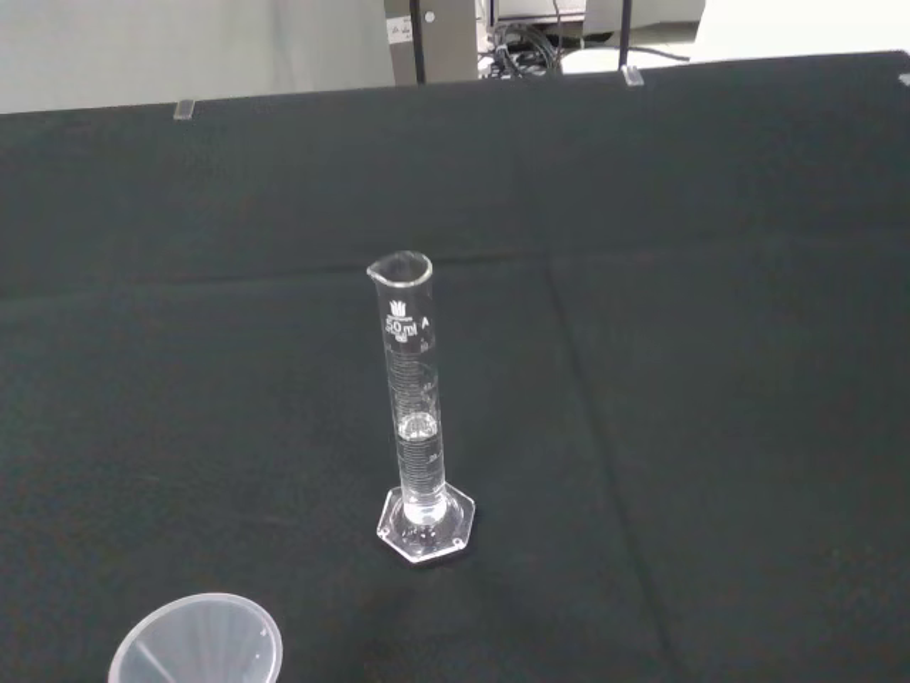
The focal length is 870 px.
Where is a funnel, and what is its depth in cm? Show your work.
Location: (213, 636)
Endpoints: (125, 638), (279, 638)
Size in pixels = 279 - 125 = 154 px
Physical size ~ 5.9 cm
Depth = focal length * physical size / size in pixels = 870 * 5.9 / 154 = 33.3 cm
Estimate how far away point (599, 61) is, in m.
2.230
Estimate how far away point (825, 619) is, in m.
0.484
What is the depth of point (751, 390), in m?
0.617
